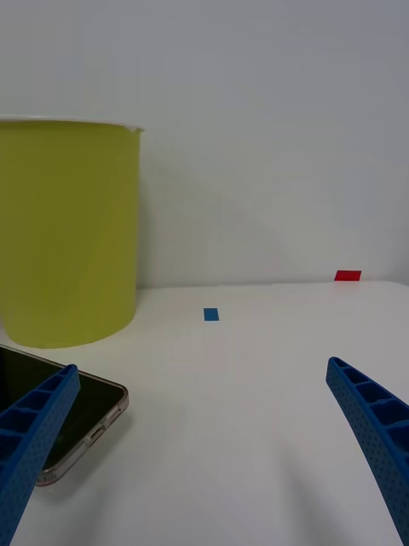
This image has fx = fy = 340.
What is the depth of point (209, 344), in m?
0.375
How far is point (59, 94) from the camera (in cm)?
43.5
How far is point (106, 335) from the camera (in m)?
0.391
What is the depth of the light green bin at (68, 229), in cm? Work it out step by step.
Actual size ≈ 23.0 cm
Edge pixels: (70, 121), (70, 346)
Size in the image = 346 - 121 = 225 px
Distance = focal length × actual size / size in the image = 340 × 23.0 / 225 = 34.8 cm
